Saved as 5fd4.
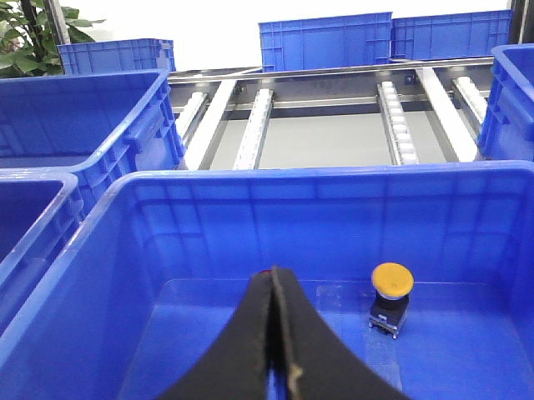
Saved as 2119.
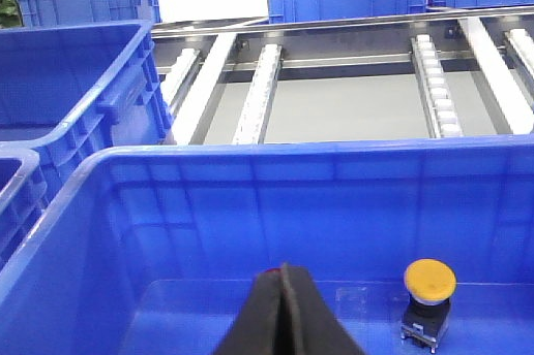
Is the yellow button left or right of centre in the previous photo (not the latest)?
right
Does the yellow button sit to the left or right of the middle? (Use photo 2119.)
right
